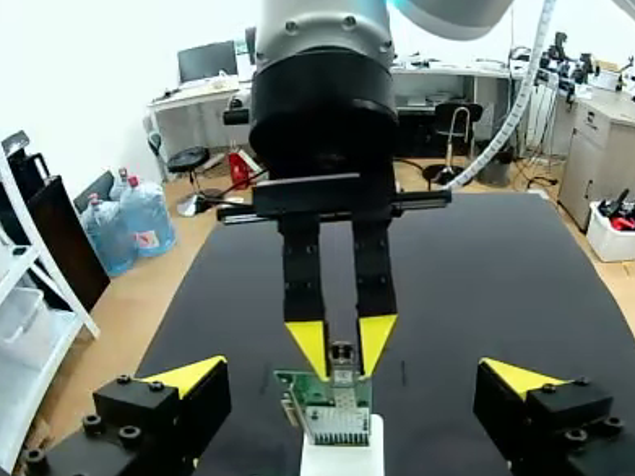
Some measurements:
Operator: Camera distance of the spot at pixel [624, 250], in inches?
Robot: 50.7 inches
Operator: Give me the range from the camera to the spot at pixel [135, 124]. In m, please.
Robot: 2.353 metres
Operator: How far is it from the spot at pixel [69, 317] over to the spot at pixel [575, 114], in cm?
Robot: 300.3 centimetres
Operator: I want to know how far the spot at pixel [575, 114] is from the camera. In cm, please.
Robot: 151.3 centimetres
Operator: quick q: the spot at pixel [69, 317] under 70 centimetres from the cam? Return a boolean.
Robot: false
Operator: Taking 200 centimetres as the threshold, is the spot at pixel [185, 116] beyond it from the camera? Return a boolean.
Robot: true
